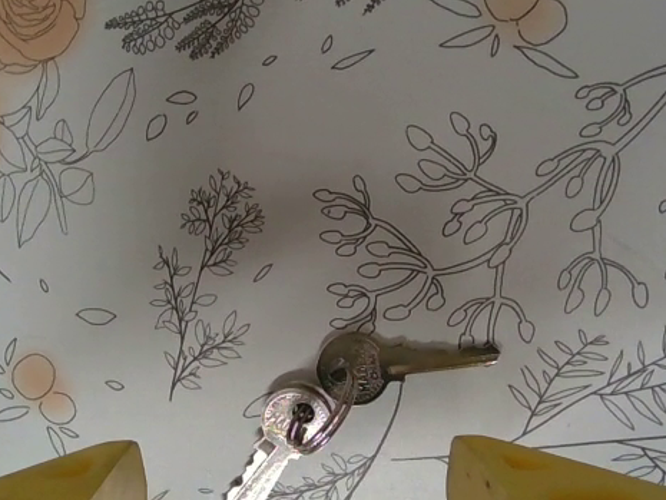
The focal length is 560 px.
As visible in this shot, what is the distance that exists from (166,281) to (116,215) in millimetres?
19

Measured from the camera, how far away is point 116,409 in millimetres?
134

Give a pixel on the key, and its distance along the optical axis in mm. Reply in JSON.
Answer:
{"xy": [360, 366], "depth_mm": 127}

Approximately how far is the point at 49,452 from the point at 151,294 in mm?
52

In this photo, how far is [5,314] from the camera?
132mm

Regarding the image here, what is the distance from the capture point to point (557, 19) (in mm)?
113

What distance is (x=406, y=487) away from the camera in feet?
0.429

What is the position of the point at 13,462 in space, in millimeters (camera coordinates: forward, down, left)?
(138, 55, 83)

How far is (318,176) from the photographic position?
12.1 cm

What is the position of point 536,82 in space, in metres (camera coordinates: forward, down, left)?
(0.115, -0.034, -0.041)

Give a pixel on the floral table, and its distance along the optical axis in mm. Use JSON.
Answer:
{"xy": [572, 108], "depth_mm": 115}

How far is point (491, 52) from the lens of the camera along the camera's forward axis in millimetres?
115

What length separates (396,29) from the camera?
116mm

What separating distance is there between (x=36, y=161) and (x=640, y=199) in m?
0.132

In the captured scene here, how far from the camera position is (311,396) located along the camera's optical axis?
0.128 meters

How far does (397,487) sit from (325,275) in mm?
53
